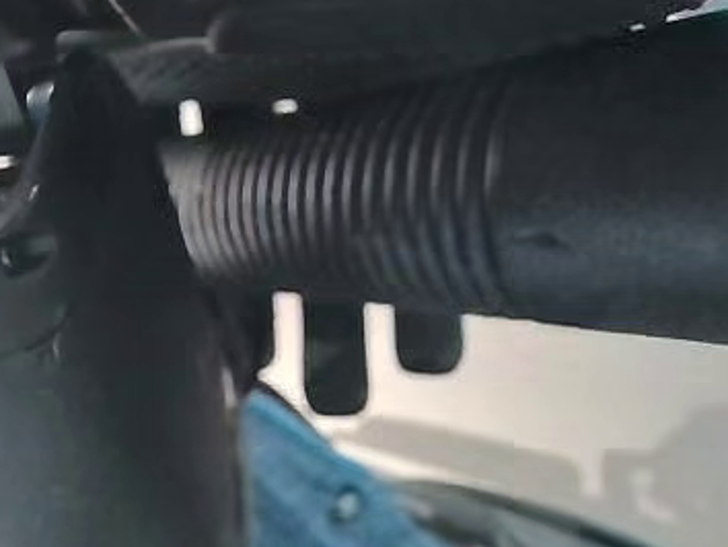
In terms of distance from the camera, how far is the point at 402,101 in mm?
69

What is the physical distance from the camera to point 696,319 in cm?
6.4

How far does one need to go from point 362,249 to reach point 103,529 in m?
0.045

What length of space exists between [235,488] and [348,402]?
0.064 metres

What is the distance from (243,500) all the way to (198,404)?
2.3 cm

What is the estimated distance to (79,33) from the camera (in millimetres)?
59

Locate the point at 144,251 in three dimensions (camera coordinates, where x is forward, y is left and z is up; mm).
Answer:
(63, 23, 2)

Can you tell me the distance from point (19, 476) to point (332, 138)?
0.169ft

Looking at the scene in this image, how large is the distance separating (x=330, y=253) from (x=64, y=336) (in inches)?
1.27

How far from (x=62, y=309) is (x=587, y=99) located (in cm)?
5.2

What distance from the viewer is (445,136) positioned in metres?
0.066

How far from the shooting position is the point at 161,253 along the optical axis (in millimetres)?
66

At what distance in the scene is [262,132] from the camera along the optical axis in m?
0.077

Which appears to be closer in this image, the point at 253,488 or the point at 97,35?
the point at 97,35

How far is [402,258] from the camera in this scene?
71 millimetres

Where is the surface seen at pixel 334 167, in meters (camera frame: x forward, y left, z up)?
(0.072, 0.004, 0.012)

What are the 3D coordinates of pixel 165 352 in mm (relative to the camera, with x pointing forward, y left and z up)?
(66, 22, -9)

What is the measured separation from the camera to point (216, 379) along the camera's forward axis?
7.7 centimetres

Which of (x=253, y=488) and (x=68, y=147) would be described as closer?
(x=68, y=147)

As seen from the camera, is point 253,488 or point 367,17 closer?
point 367,17

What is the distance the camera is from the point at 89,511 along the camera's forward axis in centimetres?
6.6
